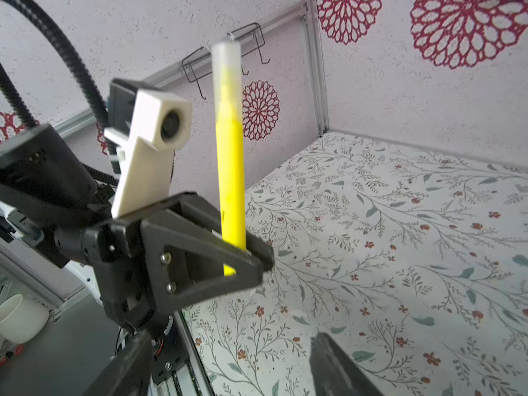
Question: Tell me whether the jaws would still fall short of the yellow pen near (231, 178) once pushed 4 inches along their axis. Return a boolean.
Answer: false

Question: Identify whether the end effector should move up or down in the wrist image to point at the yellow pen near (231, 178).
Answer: up

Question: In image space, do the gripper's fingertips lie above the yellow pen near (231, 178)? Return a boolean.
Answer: false

